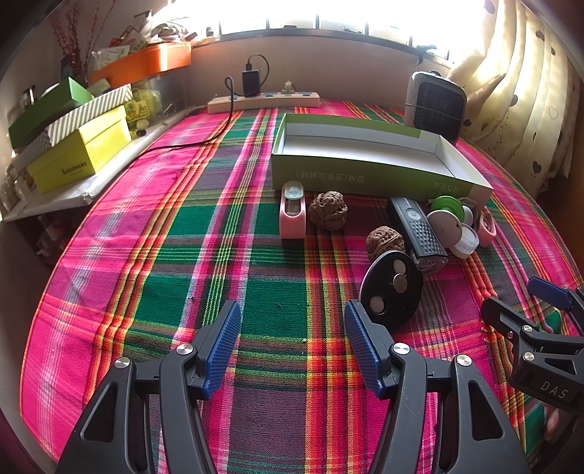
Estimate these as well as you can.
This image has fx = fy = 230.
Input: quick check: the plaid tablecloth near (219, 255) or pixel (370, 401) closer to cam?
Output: pixel (370, 401)
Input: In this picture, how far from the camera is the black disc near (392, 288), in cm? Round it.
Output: approximately 11 cm
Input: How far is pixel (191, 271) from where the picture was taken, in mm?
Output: approximately 143 mm
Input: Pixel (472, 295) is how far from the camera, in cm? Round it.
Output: approximately 13 cm
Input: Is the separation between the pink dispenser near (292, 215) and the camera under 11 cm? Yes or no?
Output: no
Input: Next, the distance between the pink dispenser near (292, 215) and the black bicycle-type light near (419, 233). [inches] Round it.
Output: approximately 4 in
